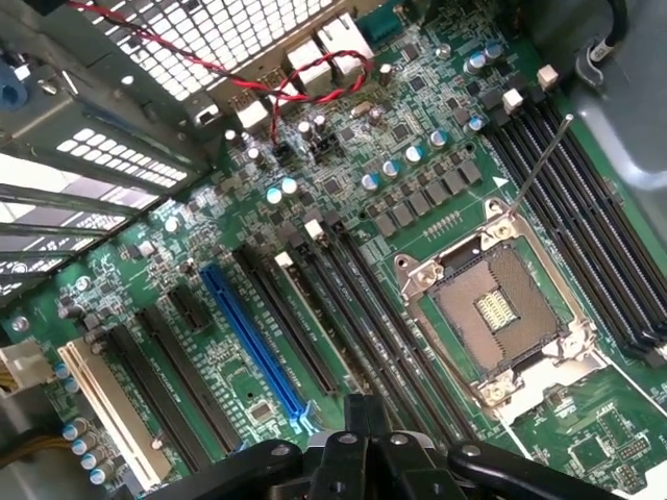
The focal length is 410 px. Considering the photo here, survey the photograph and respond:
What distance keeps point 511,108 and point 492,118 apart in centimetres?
1.0

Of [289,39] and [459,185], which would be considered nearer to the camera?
[289,39]

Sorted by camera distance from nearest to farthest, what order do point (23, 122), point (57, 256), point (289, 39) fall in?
point (23, 122) < point (289, 39) < point (57, 256)

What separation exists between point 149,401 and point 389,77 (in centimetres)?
20.9

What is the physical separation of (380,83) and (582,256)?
0.459ft

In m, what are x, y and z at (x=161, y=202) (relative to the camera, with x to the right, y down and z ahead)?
(-0.093, -0.029, 0.222)

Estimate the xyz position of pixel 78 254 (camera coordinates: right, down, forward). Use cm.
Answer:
(-13.7, 0.0, 22.0)

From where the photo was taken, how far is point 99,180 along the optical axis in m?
0.159

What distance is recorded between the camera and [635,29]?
0.165 metres

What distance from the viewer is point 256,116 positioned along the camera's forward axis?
204mm

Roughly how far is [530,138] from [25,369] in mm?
286

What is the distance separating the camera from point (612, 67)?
7.28 inches

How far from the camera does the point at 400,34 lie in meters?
0.216

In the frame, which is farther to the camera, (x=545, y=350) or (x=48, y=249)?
(x=545, y=350)

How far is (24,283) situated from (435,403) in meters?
0.225

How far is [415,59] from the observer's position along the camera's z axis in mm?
216

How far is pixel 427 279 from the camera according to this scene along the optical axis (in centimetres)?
21.2

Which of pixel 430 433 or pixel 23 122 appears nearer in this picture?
pixel 23 122

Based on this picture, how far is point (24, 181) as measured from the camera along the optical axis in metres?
0.134

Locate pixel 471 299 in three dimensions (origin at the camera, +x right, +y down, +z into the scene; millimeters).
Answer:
(73, 23, 215)

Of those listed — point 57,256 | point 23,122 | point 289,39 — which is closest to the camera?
point 23,122

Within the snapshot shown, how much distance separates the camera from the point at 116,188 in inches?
7.00

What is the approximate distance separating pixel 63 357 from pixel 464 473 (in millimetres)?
204
